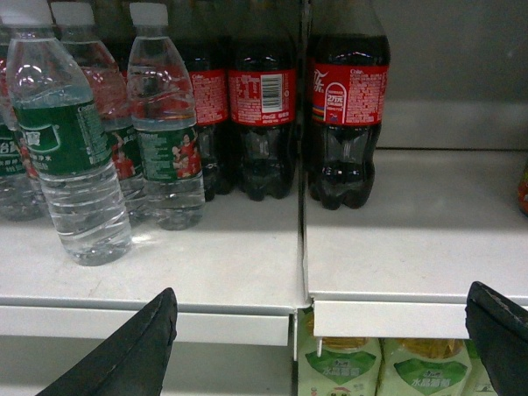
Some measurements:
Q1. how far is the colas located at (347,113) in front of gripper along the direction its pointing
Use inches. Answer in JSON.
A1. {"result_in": 11.5}

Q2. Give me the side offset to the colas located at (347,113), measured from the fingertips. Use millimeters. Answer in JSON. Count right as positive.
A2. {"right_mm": 49}

